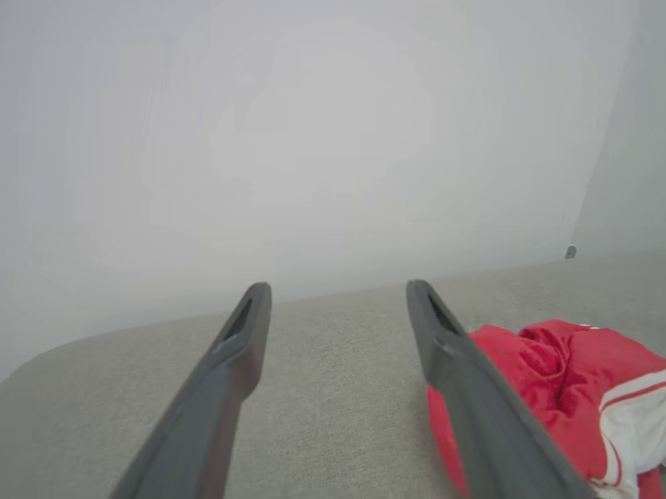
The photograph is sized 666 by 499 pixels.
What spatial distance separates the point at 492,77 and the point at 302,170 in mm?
363

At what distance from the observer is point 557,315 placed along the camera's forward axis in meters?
0.400

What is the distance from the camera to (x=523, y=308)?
42.0 centimetres

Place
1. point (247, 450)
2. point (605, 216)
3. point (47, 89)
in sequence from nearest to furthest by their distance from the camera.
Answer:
point (247, 450) < point (47, 89) < point (605, 216)

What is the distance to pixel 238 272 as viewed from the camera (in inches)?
23.23

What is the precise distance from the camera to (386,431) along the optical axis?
0.293 meters

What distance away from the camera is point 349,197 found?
0.587 metres

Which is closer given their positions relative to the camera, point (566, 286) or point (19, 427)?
point (19, 427)

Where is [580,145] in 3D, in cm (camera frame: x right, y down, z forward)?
(51.7, -21.9, 68.2)

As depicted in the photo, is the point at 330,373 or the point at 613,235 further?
the point at 613,235

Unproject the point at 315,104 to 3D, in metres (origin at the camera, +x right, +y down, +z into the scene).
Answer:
(-0.026, -0.217, 0.500)

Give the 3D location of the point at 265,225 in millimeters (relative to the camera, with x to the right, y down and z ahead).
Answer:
(-112, -40, 565)

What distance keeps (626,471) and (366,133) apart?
0.491 meters

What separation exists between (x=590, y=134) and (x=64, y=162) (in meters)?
0.926

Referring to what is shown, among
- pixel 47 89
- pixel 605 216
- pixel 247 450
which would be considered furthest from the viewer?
pixel 605 216

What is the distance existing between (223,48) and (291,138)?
0.483ft

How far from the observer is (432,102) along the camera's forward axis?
55.2 centimetres

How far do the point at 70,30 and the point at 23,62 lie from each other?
0.220ft

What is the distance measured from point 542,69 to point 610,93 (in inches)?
7.41

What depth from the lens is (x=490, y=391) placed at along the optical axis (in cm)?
6.4

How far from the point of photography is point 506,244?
738 millimetres

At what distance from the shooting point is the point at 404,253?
673 mm
